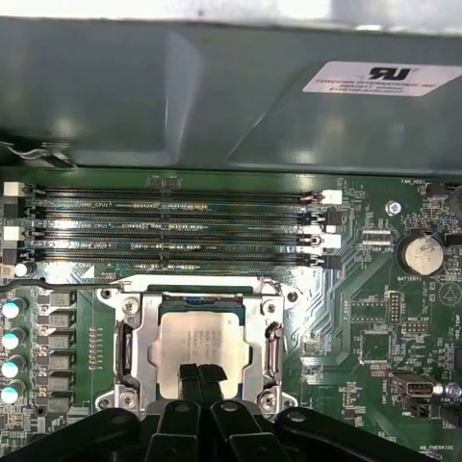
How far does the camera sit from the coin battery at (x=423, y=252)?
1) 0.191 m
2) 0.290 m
1)
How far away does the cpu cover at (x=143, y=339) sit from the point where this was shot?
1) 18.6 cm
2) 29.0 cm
1)
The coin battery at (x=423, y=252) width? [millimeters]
23 mm
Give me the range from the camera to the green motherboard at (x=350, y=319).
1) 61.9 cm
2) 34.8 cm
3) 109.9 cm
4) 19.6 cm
4)
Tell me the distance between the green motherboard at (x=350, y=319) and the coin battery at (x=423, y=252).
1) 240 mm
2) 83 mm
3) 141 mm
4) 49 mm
4)
